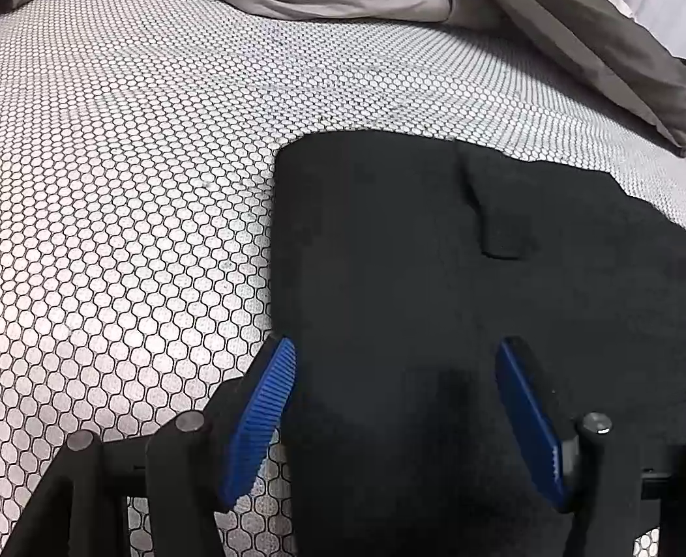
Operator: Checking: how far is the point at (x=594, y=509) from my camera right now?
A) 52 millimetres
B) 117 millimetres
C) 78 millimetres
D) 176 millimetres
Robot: A
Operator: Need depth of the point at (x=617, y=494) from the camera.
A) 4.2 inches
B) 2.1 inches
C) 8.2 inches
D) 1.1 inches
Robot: B
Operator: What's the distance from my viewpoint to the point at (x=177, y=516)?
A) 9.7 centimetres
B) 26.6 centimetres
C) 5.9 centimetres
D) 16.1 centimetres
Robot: C
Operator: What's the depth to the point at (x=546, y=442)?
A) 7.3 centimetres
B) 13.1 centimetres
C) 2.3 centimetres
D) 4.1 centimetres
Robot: A
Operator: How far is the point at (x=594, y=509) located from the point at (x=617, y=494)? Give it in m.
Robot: 0.006 metres.
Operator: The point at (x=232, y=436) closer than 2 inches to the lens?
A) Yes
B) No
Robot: B
